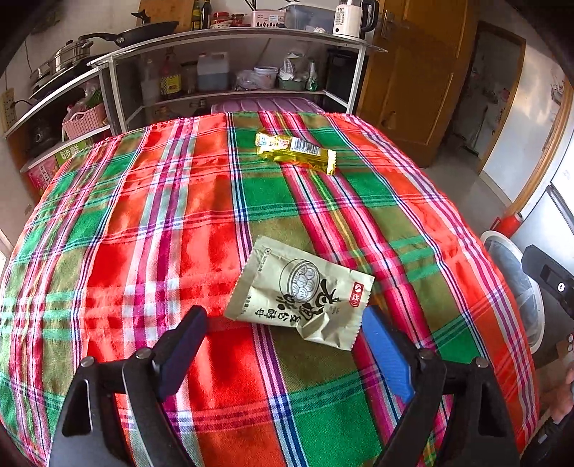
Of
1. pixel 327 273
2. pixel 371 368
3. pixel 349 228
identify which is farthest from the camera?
pixel 349 228

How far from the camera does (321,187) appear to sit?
0.675ft

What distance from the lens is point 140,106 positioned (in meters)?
0.741

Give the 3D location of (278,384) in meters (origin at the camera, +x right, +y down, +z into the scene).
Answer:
(-0.003, 0.072, 0.101)

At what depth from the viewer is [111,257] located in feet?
0.435

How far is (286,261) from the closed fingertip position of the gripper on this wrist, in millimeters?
27

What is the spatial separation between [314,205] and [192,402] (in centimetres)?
17.3

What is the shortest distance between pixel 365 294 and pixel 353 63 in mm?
1281

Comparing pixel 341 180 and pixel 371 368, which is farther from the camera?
pixel 341 180

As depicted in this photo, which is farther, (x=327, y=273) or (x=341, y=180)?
(x=341, y=180)

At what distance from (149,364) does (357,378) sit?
10.5cm

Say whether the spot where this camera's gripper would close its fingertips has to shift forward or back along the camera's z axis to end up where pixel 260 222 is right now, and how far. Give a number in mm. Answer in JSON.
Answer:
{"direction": "forward", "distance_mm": 39}

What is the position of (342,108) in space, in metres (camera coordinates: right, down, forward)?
(0.291, -0.681, 0.905)

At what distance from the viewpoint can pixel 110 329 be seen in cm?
10.1

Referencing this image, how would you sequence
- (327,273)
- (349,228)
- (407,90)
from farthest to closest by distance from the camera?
(407,90)
(349,228)
(327,273)

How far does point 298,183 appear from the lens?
206 millimetres

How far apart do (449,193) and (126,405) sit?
5.923 feet

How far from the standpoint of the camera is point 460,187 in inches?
52.87

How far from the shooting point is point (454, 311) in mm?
132

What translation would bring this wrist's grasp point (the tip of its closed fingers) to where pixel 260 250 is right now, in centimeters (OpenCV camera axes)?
(-1.4, -3.3, 0.8)

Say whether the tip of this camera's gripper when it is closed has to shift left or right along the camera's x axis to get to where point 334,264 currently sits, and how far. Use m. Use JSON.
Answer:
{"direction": "right", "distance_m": 0.033}

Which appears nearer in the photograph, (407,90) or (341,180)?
(341,180)

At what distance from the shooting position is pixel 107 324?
0.334 ft

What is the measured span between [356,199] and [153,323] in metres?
0.193

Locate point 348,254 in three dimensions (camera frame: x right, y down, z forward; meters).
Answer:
(0.047, 0.006, 0.157)

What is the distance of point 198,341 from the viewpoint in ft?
0.322

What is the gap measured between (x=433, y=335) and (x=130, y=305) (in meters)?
0.206
